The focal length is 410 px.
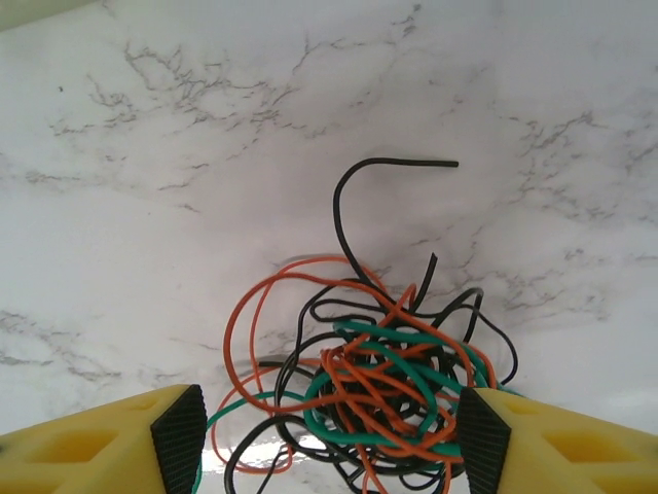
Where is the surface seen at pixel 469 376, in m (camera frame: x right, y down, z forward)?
(0.056, 0.051, 0.163)

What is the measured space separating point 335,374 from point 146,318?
108 mm

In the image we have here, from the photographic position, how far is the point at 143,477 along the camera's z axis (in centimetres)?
6.6

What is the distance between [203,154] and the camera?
0.660ft

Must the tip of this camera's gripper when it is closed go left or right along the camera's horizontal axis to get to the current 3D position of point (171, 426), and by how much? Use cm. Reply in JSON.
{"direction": "left", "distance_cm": 3.0}

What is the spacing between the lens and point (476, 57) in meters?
0.186

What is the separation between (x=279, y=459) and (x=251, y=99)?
17.8 centimetres

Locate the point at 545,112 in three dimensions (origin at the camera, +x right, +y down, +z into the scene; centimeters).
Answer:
(9.8, -6.2, 18.3)

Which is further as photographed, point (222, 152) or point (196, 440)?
point (222, 152)

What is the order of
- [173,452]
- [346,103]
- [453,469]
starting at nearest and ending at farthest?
1. [173,452]
2. [453,469]
3. [346,103]

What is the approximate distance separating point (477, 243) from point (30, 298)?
231 millimetres

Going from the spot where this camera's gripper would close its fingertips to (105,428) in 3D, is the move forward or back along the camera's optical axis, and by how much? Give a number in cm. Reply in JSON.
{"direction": "back", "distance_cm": 2.2}

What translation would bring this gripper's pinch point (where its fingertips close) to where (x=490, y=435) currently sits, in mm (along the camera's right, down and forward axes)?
(30, -1, -17)

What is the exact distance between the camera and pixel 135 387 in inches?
8.20

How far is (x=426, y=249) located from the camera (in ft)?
0.625

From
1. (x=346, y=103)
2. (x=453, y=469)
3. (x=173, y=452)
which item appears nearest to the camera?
(x=173, y=452)

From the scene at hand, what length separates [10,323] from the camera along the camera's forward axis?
21.5 cm

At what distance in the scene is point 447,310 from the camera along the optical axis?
7.36 inches

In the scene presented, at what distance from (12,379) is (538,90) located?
11.91 inches

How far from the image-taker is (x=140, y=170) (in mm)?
205

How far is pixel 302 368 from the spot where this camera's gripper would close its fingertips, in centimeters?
10.4

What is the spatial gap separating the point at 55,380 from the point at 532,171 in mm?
262

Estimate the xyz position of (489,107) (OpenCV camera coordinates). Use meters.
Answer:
(0.074, -0.066, 0.186)

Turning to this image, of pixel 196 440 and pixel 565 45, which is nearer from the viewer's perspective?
pixel 196 440

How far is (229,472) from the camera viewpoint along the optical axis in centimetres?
19.8

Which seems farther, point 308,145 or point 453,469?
point 308,145

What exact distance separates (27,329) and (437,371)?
8.31 inches
